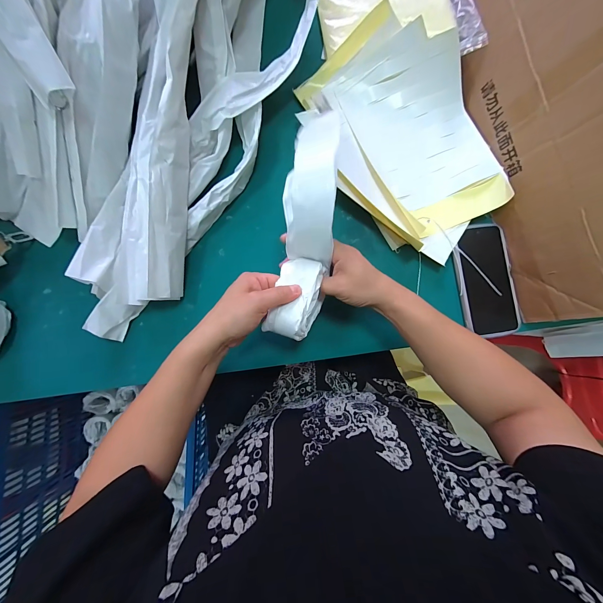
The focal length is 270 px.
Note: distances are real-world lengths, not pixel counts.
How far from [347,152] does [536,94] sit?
0.25 meters

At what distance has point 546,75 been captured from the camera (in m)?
0.35

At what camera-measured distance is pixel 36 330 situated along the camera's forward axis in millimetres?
387

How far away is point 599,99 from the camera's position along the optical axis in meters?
0.31

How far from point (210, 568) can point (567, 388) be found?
3.355ft

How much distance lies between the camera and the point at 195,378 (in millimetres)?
287

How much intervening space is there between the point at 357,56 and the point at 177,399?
0.55 metres

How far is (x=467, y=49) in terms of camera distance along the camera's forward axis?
0.40 m

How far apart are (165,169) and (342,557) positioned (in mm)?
417

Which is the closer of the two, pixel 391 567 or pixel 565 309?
pixel 391 567

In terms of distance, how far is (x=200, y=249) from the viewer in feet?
1.31

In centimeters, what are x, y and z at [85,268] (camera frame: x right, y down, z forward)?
(-26.6, -4.0, 33.3)

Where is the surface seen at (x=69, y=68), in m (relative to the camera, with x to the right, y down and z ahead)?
(-0.259, -0.260, 0.303)

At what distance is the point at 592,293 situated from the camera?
1.131ft

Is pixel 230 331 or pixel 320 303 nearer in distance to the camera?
pixel 230 331

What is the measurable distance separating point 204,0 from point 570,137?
487mm

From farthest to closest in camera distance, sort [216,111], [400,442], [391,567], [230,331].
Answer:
[216,111] → [230,331] → [400,442] → [391,567]

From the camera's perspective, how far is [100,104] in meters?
0.32

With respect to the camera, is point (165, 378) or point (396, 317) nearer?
point (165, 378)

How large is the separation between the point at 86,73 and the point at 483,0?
1.796 feet

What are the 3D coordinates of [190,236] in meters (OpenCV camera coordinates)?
(-0.157, -0.092, 0.382)

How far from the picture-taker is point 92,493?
254 millimetres

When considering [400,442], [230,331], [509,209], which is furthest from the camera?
[509,209]
